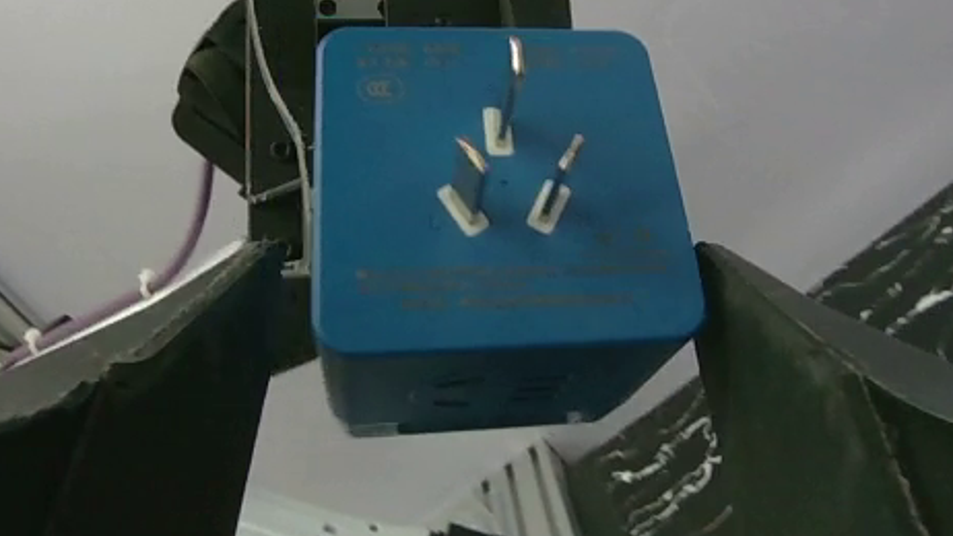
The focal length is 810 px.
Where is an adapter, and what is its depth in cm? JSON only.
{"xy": [506, 275], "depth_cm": 12.2}
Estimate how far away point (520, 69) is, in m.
0.133
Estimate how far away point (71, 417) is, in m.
0.077
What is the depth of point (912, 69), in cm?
76.5
